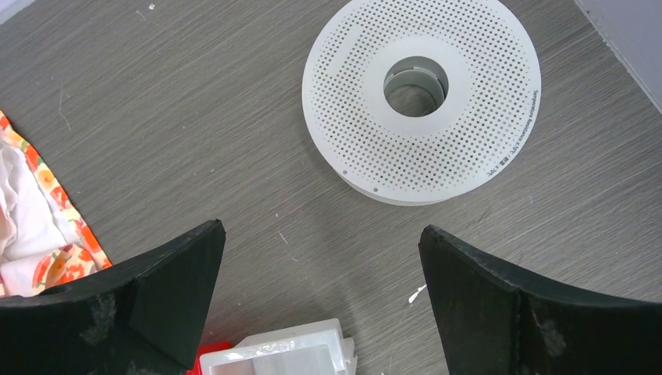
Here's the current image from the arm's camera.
If the gripper moved left, as seen from its wrist camera, would that carry it toward the white perforated spool? -> no
If the hand sits mid-frame, which side of it, right or left, has less room to spare because of the cloth at pixel x=51, y=253? -> left
If a plan requires the white perforated spool to be left of the gripper in the camera view, is that requirement met? -> no
Which side of the photo is the cloth at pixel x=51, y=253 not on, right or left? -> right
